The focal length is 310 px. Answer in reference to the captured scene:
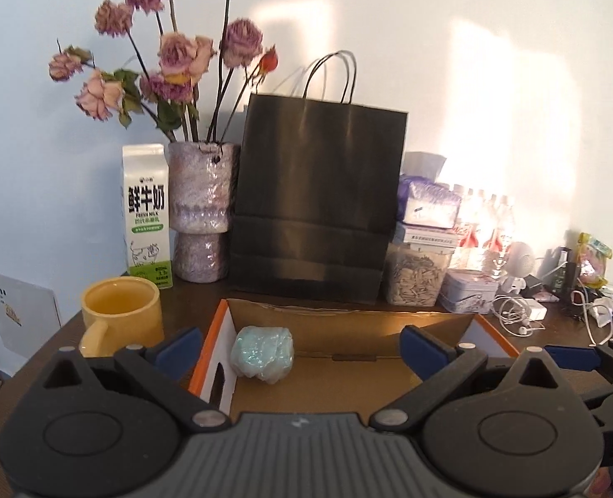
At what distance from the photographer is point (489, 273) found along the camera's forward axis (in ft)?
1.949

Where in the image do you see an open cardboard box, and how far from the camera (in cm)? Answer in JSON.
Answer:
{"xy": [344, 318], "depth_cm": 34.9}

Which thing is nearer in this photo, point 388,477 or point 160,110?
point 388,477

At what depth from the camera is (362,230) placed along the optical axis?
488 mm

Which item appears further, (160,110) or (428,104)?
(428,104)

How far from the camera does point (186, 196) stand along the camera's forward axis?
454mm

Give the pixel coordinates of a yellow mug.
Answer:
[120, 312]

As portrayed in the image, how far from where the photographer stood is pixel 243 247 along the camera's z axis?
499 millimetres

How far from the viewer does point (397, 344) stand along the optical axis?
14.54 inches

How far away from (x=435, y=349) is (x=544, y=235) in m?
0.757

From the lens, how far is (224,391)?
10.19 inches

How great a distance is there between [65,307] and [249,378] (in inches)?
27.32

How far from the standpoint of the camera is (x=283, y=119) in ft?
1.477

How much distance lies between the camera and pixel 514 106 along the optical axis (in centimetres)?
52.3

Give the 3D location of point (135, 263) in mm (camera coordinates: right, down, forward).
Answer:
(-265, 22, 432)

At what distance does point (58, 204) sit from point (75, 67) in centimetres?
37.7

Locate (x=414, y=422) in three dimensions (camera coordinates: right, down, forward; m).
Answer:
(0.024, 0.038, 0.057)

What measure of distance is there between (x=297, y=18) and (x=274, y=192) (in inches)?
13.99
